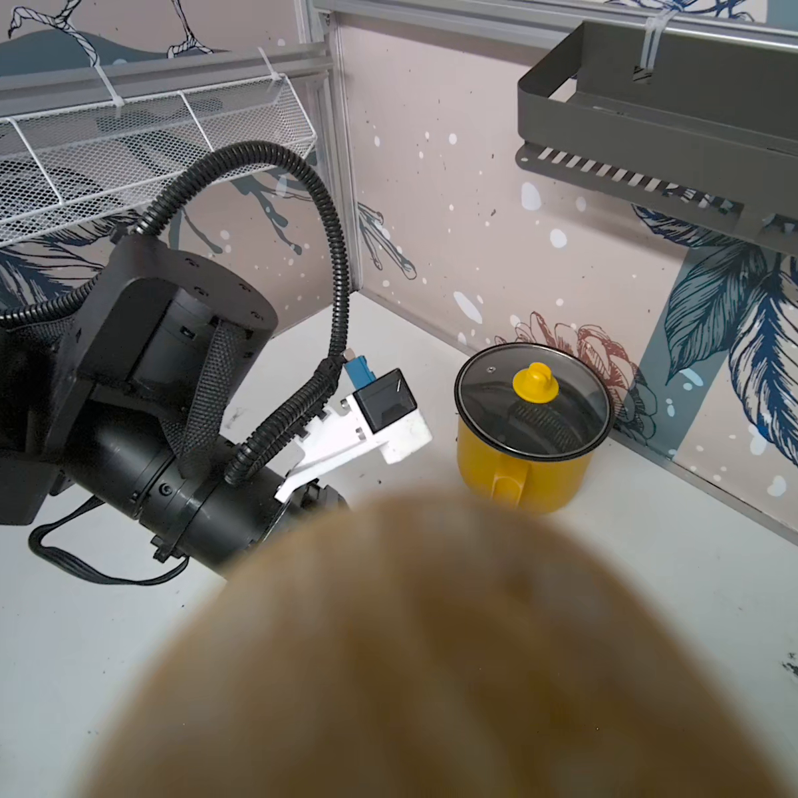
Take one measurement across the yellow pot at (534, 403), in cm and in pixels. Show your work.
Actual size ≈ 14.8 cm
Edges: (457, 406), (597, 446)
Size in pixels = √((597 − 457)² + (446 − 406)²) = 146 px
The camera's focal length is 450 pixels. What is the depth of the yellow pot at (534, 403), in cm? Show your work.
Distance from the camera = focal length × actual size ÷ size in pixels = 450 × 14.8 ÷ 146 = 45.6 cm
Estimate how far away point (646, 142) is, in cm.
31.9
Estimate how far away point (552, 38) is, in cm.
43.2
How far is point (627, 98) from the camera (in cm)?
41.6
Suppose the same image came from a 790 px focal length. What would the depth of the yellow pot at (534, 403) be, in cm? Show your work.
Distance from the camera = focal length × actual size ÷ size in pixels = 790 × 14.8 ÷ 146 = 80.1 cm
